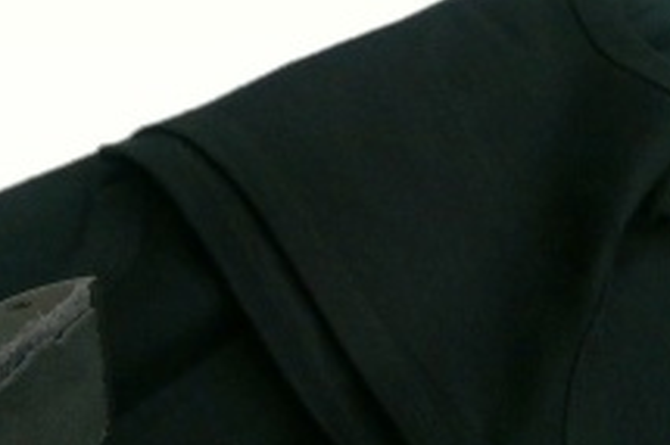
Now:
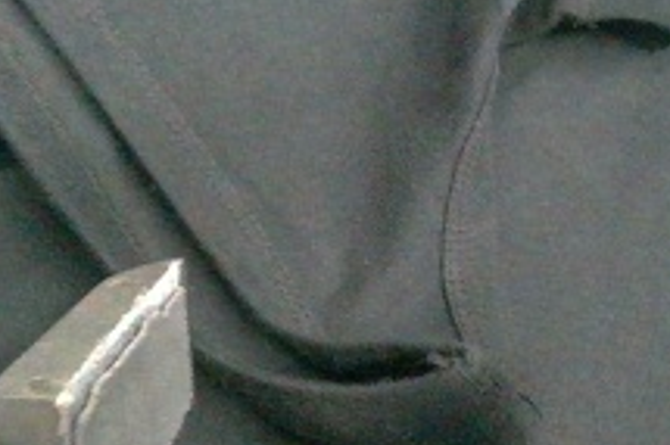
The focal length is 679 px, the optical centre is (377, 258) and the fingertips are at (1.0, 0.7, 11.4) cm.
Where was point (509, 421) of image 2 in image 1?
out of view
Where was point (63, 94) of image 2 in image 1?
[286, 287]
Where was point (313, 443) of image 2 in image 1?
out of view
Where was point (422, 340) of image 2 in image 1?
out of view
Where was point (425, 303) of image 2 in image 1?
out of view
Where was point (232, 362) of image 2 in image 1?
out of view
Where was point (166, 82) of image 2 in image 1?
[357, 274]
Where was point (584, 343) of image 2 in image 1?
out of view
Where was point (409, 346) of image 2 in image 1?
out of view
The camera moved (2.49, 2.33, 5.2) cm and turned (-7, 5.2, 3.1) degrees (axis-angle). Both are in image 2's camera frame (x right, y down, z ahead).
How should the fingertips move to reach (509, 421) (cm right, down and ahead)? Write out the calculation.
In image 1: out of view, so can't triangulate
Estimated depth ≈ 14.3 cm
Right of the camera = (x - centre x) · depth / focal length = (509 - 377) · 14.3 / 679 = 2.8 cm
Down from the camera = (y - centre y) · depth / focal length = (421 - 258) · 14.3 / 679 = 3.4 cm
Offset = (right, down, depth) - fingertips = (2.8, 3.4, 14.3) - (1.0, 0.7, 11.4) = (1.8, 2.7, 2.9) cm
Is that point where the fingertips would close? no
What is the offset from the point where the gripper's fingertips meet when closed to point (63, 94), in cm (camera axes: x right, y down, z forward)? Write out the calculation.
In image 1: (286, 287)
Lens distortion: small
With the camera's turn undone = (286, 287) rotated by (7, -5.2, -3.1) degrees = (222, 210)
Shift in x = 222 - 63 = 159 px
Pixels from centre = 222 - 377 = -155 px
Depth = (focal length · move right - pixels from centre · move ahead) / shift = (679 · 2.49 - (-155) · 5.2) / 159 = (1690.71 - (-806)) / 159 = 2496.71 / 159 = 15.7 cm
Right of the camera = (x - centre x) · depth / focal length = (63 - 377) · 15.7 / 679 = -7.3 cm
Down from the camera = (y - centre y) · depth / focal length = (94 - 258) · 15.7 / 679 = -3.8 cm
Offset = (right, down, depth) - fingertips = (-7.3, -3.8, 15.7) - (1.0, 0.7, 11.4) = (-8.3, -4.5, 4.3) cm
Is that point where the fingertips would close? no
